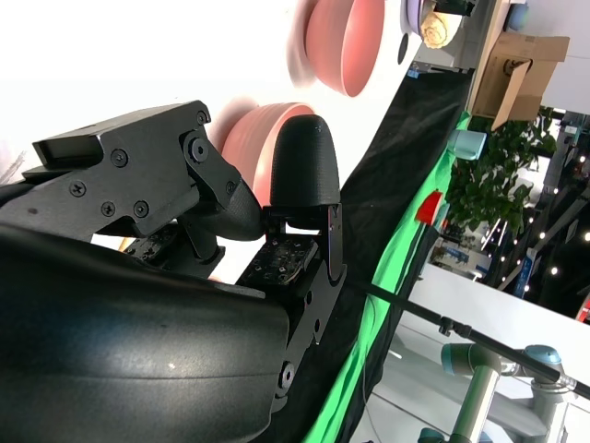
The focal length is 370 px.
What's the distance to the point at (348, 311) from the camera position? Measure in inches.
35.9 inches
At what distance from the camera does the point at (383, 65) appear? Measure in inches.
25.8 inches
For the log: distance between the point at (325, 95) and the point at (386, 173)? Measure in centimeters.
47.6 centimeters
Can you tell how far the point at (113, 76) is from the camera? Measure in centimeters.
21.8 centimeters
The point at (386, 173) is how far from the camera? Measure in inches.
37.0 inches
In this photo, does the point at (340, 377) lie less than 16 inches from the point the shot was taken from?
no
